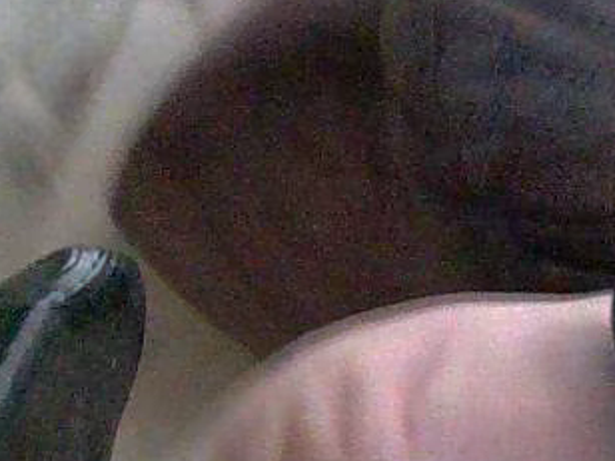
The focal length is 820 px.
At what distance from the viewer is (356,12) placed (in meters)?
0.28

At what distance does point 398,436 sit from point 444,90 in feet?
0.42

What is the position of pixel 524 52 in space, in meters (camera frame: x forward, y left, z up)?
(0.197, -0.053, 0.044)

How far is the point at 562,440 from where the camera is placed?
0.10 metres

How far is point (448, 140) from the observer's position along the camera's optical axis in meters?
0.21

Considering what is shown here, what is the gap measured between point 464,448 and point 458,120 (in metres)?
0.12

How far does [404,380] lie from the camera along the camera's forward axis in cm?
10.7

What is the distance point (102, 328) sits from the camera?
0.09 m

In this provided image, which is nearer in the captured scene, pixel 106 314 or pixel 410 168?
pixel 106 314

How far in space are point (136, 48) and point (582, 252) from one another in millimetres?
582

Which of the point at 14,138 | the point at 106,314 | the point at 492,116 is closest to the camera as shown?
the point at 106,314

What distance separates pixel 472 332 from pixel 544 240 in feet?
0.36

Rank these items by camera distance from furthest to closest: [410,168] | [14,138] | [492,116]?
1. [14,138]
2. [410,168]
3. [492,116]

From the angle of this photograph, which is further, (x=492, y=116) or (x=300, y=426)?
(x=492, y=116)

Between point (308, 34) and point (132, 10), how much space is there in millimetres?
460

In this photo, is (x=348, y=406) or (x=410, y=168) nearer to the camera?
(x=348, y=406)

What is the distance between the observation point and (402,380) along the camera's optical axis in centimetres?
10.7

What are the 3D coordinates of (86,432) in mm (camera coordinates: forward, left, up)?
(83, 23, -21)

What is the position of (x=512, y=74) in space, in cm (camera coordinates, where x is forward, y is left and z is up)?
(19.8, -5.0, 3.9)

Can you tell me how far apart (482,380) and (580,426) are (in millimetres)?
13

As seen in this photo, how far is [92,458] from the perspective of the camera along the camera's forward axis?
3.37 inches

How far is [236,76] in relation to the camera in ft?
1.16

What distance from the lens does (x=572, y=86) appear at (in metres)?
0.19
